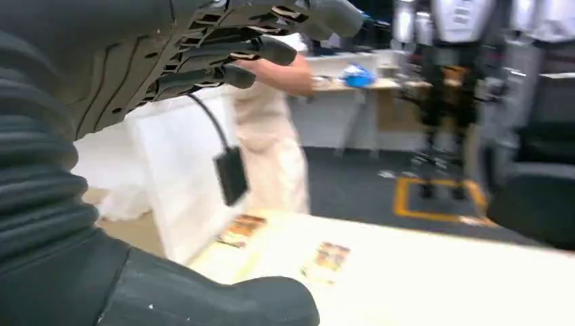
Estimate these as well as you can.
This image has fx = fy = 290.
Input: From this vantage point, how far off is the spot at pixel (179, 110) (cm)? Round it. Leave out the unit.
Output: 43
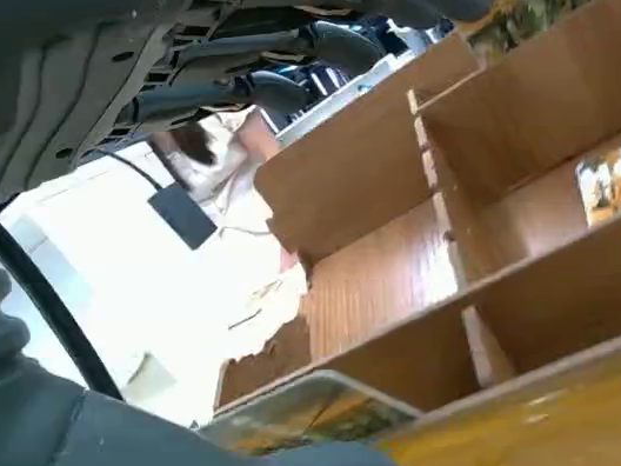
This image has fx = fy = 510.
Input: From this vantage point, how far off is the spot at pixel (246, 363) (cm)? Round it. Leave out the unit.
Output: 20
